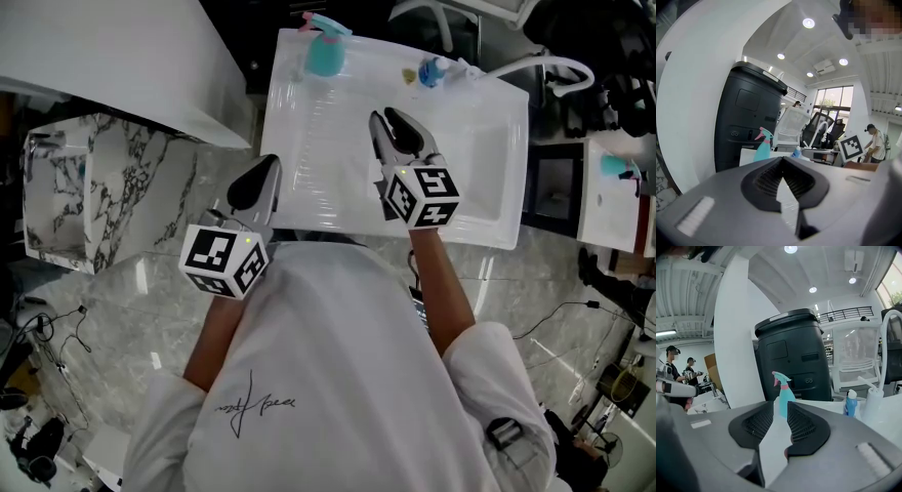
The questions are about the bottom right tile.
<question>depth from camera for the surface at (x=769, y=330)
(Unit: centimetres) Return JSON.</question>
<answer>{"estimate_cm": 50.8}</answer>
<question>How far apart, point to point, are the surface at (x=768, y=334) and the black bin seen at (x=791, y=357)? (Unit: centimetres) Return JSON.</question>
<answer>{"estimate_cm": 24.4}</answer>
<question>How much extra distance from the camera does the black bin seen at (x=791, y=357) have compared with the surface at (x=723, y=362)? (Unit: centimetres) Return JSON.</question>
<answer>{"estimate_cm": 11.5}</answer>
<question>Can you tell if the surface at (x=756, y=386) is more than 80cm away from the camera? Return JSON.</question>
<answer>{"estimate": false}</answer>
